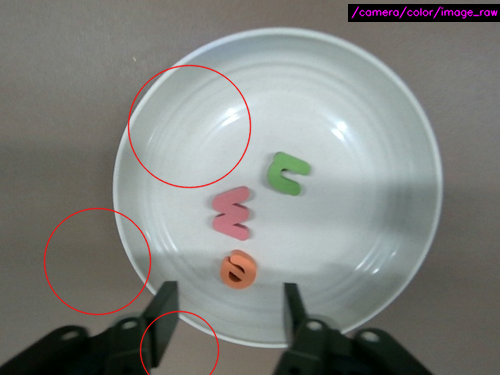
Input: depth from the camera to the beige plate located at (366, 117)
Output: The distance between the lens and the beige plate located at (366, 117) is 7.2 inches.
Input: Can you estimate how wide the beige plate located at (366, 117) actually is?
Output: Side to side, the width of the beige plate located at (366, 117) is about 7.7 inches.
